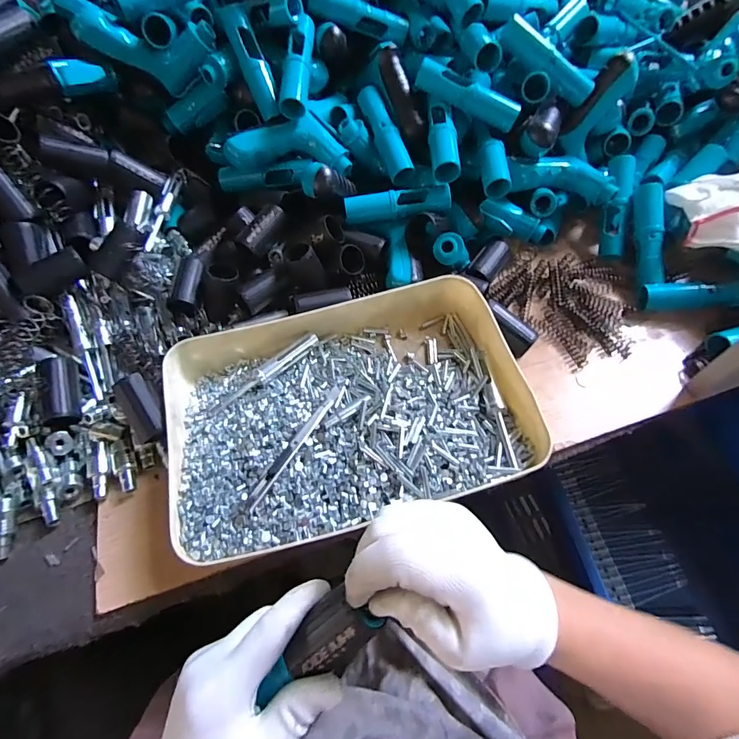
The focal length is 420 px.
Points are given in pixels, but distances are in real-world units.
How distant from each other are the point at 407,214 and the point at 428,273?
0.231 feet

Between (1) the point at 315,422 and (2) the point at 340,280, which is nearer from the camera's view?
(1) the point at 315,422

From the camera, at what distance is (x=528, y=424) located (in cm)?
39.3

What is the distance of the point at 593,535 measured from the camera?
0.642 metres

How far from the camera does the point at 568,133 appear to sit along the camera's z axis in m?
0.526

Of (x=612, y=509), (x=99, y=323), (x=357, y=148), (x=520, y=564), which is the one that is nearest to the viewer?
(x=520, y=564)

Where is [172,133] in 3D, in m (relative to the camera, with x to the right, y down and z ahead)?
(-0.241, -0.289, 0.520)

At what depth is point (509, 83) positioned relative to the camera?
52.6cm

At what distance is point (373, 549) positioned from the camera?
227mm

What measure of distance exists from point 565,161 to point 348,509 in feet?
1.530

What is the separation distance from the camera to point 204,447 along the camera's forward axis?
395 millimetres

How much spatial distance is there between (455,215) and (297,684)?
470 mm

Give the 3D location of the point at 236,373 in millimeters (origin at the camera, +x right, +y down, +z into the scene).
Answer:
(-145, 5, 460)

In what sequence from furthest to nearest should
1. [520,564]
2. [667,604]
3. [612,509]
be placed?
[612,509] → [667,604] → [520,564]

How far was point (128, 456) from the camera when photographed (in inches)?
16.13

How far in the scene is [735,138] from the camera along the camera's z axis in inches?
20.12

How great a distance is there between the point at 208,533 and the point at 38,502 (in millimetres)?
190

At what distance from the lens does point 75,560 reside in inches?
14.90

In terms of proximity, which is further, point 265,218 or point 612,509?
point 612,509

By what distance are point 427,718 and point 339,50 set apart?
737mm

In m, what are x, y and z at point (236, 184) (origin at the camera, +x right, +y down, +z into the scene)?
(-0.165, -0.229, 0.526)

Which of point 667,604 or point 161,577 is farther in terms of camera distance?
point 667,604

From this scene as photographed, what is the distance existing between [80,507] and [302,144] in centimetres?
44.5
